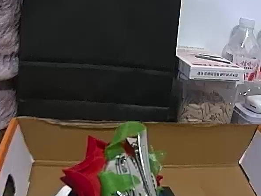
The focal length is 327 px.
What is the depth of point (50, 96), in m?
0.528
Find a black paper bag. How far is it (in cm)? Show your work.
Position in the image: (102, 29)
Edge pixels: (20, 28), (177, 36)
Span in pixels = √((177 − 20)² + (36 − 28)²) = 157 px
True span ≈ 24.9 cm
Distance from the camera = focal length × true span / span in pixels = 327 × 24.9 / 157 = 51.9 cm
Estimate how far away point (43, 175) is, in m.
0.397
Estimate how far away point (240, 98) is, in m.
0.609
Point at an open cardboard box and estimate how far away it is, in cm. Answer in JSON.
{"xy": [201, 152], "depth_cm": 43.2}
